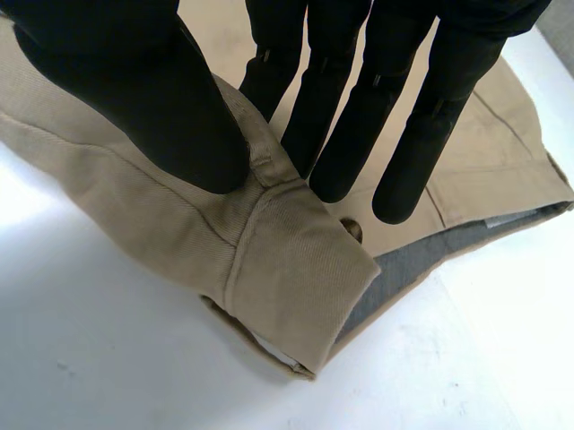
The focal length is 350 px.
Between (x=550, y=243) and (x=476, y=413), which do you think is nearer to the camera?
(x=476, y=413)

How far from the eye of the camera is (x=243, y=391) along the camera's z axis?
0.480ft

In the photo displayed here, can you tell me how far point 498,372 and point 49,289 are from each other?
24.5 centimetres

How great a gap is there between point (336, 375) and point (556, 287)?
8.99 inches

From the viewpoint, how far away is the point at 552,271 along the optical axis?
28.9 centimetres

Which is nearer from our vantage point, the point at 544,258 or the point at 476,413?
the point at 476,413

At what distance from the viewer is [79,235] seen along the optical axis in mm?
144

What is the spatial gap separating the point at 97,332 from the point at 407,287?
6.39 inches

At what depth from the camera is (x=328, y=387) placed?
0.530ft

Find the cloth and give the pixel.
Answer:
[277, 260]

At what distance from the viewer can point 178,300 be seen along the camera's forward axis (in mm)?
150

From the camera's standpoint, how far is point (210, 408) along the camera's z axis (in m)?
0.139

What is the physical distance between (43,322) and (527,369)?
0.273m

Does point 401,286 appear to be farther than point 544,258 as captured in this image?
No

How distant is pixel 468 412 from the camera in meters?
0.192

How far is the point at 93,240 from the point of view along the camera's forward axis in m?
0.145

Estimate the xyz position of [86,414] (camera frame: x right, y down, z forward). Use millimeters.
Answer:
(-70, 72, 124)

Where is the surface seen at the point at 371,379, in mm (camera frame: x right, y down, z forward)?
(43, 82, 173)
